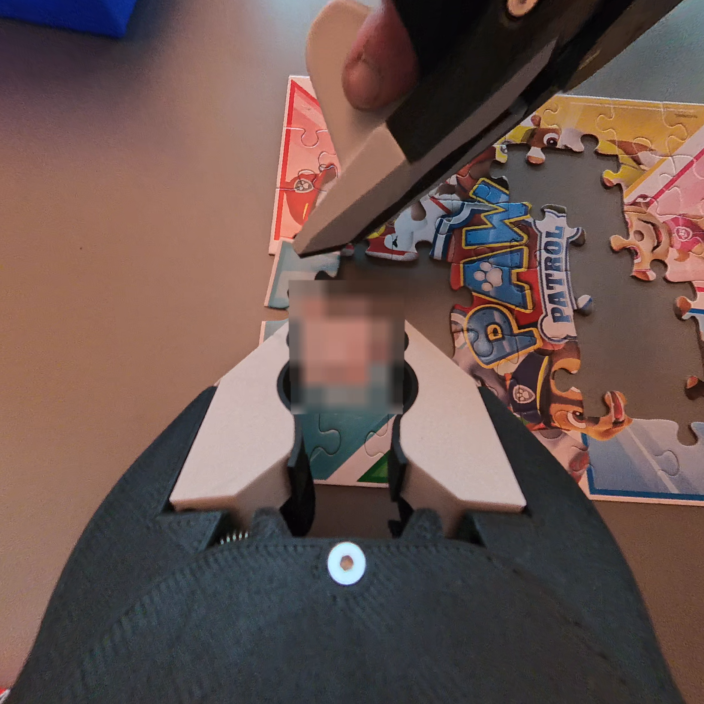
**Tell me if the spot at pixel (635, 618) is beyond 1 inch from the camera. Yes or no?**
Yes

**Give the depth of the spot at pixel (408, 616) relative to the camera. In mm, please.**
43 millimeters.

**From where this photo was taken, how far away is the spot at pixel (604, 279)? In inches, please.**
About 6.6 inches from the camera.

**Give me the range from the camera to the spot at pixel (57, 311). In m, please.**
0.152 meters or so.

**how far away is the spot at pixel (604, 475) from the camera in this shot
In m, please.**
Close to 0.147 meters.

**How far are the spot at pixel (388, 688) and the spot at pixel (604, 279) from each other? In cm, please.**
That's roughly 20.4 centimeters.

